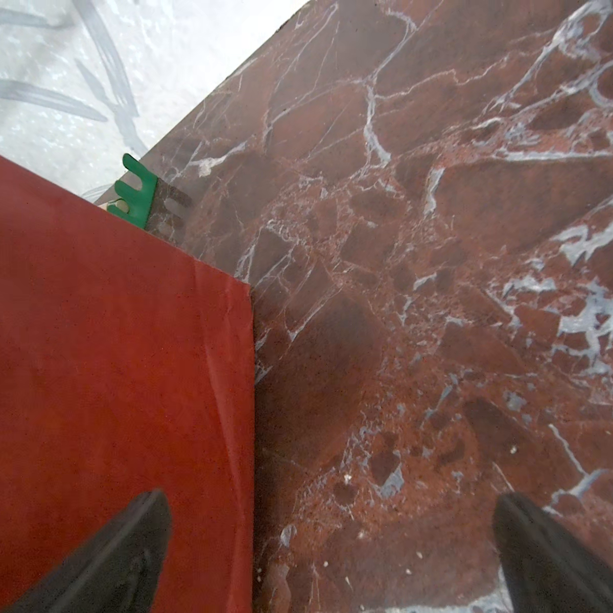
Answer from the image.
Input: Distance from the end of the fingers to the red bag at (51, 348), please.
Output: 118 millimeters
